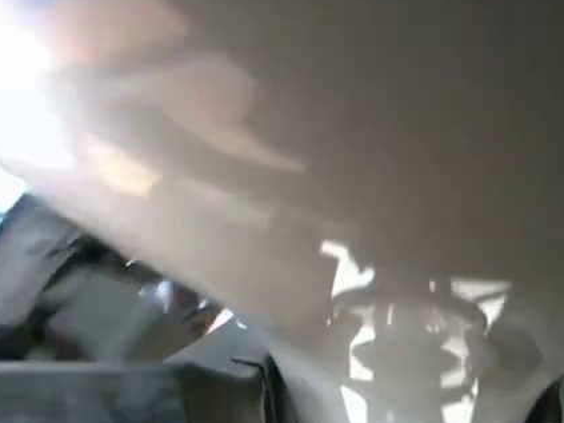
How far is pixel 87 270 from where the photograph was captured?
0.23 meters

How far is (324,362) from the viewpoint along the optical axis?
0.232 ft

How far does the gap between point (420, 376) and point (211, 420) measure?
37 mm

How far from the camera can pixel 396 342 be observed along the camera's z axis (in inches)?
2.55

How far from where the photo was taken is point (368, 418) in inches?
2.67

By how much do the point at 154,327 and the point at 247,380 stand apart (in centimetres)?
16.9

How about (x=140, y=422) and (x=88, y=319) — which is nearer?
(x=140, y=422)

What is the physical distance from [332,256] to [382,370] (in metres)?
0.02

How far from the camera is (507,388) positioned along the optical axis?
6.3 cm

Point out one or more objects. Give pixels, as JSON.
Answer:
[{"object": "bulb", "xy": [372, 162]}]

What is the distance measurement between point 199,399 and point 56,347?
19.9cm

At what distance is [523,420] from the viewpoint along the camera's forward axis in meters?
0.06

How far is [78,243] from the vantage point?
0.760ft

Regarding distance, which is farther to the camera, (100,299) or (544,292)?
(100,299)

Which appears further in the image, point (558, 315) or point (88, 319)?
point (88, 319)

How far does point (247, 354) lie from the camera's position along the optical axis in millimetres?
63

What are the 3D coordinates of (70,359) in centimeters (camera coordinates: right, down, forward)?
(-9.4, 6.7, 20.7)

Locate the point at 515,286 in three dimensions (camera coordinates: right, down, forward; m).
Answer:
(0.035, 0.011, 0.061)
